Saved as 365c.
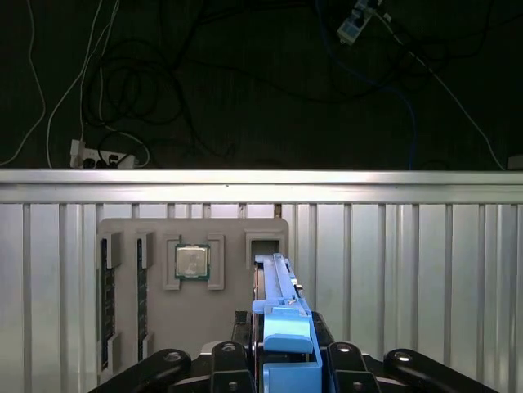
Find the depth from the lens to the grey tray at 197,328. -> 0.354 m.
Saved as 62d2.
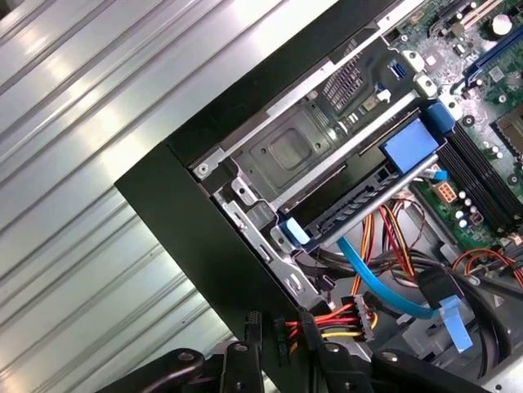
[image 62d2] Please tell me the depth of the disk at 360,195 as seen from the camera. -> 0.190 m.
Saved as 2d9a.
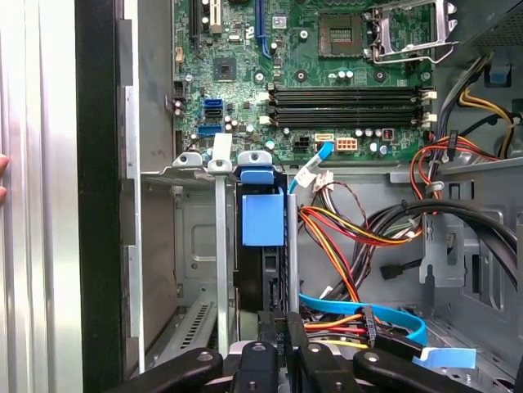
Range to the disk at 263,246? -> 0.170 m.
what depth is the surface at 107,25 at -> 0.148 m.
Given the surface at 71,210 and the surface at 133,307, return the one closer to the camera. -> The surface at 133,307.
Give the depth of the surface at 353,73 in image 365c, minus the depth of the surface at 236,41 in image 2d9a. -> 0.907 m.
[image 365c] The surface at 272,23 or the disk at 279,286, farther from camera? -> The surface at 272,23.
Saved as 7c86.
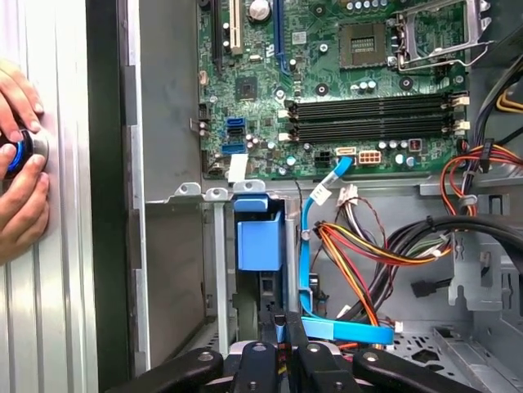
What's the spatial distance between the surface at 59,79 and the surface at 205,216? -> 0.239 m.
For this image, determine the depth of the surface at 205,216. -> 0.337 m.
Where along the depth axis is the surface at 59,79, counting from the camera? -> 0.372 m.
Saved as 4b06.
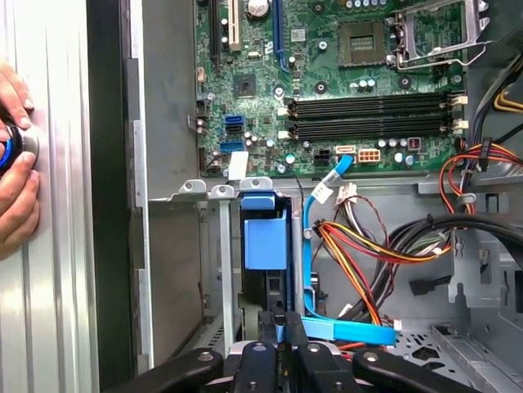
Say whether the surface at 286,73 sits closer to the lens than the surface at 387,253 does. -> No.
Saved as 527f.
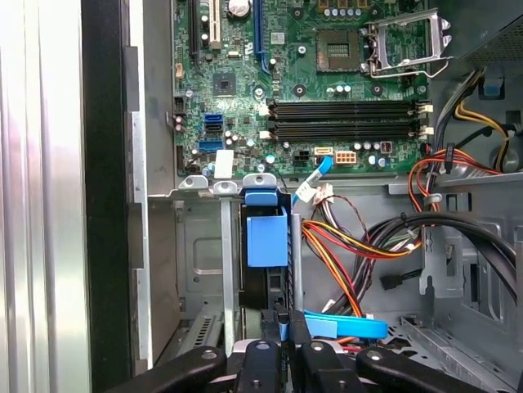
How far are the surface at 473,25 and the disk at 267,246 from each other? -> 0.253 m.
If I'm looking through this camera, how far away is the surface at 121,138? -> 0.152 m.
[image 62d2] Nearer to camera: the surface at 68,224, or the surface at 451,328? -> The surface at 451,328.
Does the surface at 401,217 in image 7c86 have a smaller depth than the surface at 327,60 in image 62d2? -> No.
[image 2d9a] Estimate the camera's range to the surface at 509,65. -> 0.315 m.
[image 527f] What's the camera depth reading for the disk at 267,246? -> 0.169 m.
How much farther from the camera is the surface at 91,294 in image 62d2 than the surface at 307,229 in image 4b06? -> 0.104 m.
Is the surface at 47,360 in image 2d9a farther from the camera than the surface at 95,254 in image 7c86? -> Yes.
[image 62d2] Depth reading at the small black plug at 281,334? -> 0.163 m.
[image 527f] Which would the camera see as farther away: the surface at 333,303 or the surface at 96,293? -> The surface at 333,303.
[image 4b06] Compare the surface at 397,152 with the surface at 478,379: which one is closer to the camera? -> The surface at 478,379.
